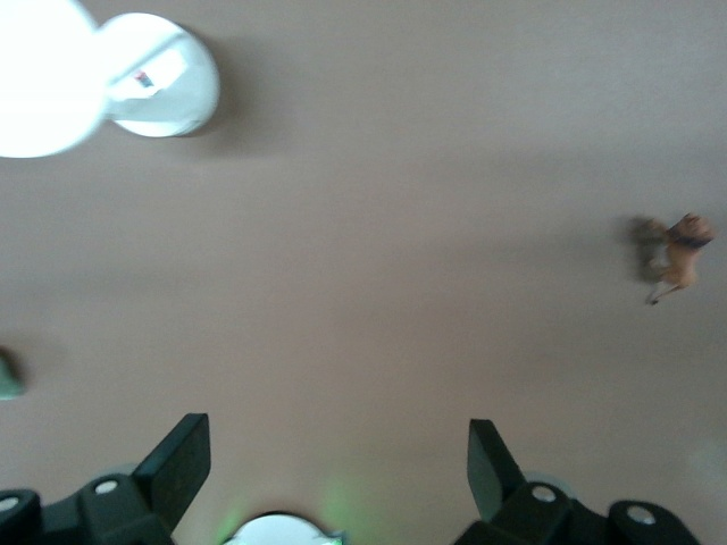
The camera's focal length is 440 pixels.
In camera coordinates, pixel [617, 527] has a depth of 9.3 cm.
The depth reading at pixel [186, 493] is 13.4 cm.
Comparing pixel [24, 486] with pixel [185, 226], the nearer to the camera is pixel [185, 226].
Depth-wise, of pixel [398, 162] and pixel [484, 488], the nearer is pixel [484, 488].
